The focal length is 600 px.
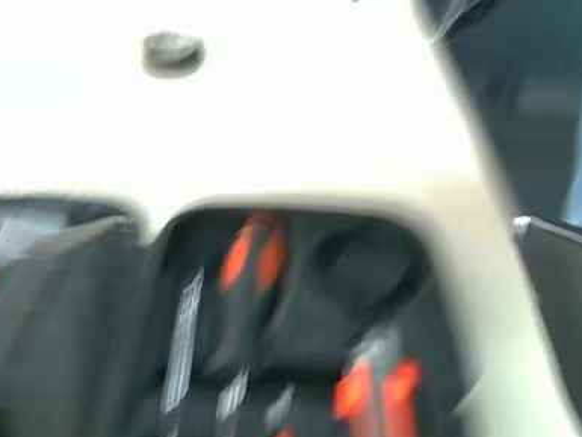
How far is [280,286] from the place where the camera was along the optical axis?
0.29 metres

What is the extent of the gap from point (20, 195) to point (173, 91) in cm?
16.2

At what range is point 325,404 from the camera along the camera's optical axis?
248 millimetres

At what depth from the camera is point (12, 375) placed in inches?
2.57

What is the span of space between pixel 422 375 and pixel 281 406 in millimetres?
61

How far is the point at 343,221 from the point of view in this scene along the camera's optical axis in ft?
1.04

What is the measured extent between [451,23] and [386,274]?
140mm

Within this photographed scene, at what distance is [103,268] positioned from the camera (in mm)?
91

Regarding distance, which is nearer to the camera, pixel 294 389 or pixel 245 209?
pixel 294 389

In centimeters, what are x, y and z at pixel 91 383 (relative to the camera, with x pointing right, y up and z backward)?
(-2.8, -2.3, -8.4)

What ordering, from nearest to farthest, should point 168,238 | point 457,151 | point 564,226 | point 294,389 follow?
point 564,226 → point 294,389 → point 168,238 → point 457,151

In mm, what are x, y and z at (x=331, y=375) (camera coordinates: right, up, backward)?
(18, -69, -265)

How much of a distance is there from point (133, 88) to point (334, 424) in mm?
308

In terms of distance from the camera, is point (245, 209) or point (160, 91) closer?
point (245, 209)

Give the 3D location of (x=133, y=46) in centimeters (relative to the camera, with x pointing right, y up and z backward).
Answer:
(-13.2, 14.5, -49.5)

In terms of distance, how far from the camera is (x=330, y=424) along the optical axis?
239mm

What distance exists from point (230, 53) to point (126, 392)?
326 millimetres

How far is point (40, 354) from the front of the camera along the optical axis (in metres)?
0.07

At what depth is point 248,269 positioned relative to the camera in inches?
11.43

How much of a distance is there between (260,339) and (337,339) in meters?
0.03

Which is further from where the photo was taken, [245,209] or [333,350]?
[245,209]

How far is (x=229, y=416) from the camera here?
0.24 metres

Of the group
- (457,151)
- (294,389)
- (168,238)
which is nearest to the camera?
(294,389)
